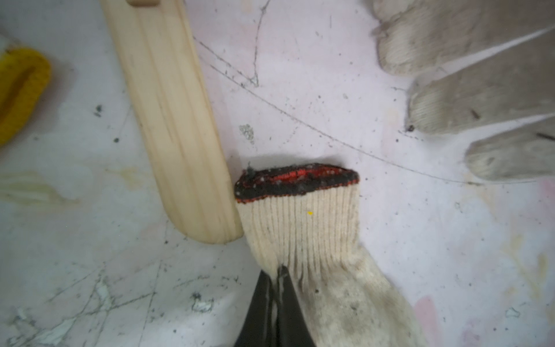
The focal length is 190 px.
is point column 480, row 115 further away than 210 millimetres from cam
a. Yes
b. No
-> b. No
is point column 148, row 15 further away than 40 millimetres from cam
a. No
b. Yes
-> b. Yes
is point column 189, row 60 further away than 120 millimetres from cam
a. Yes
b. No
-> b. No
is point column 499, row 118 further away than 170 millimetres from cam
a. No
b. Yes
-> a. No
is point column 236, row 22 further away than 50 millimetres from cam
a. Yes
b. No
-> a. Yes
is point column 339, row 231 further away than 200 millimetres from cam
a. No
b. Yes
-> a. No
